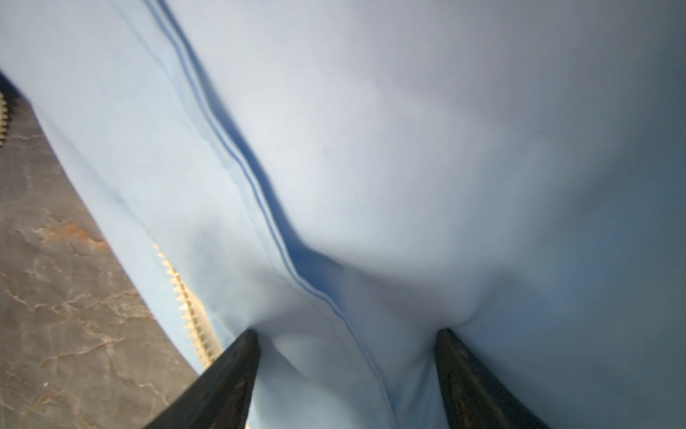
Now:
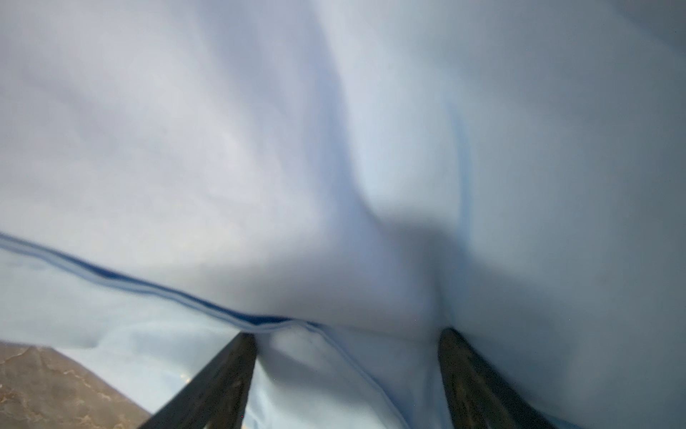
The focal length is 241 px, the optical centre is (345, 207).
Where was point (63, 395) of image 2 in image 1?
[135, 410]
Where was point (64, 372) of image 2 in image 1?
[141, 385]
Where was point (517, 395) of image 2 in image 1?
on the gripper
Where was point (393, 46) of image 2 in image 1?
out of view
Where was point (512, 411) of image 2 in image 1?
on the gripper
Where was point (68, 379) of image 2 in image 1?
[145, 394]
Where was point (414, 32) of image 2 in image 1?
out of view
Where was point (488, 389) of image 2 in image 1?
on the gripper
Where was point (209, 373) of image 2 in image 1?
on the gripper
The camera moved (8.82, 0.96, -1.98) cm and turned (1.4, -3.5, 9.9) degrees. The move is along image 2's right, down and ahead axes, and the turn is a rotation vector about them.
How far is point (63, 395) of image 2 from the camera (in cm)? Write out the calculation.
Match in image 1: (135, 410)
Lens distortion: small, but non-square pixels can throw off triangulation
Depth ≈ 14.3 cm
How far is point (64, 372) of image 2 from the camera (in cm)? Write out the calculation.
Match in image 1: (141, 385)
Lens distortion: small, but non-square pixels can throw off triangulation
Depth ≈ 14.2 cm
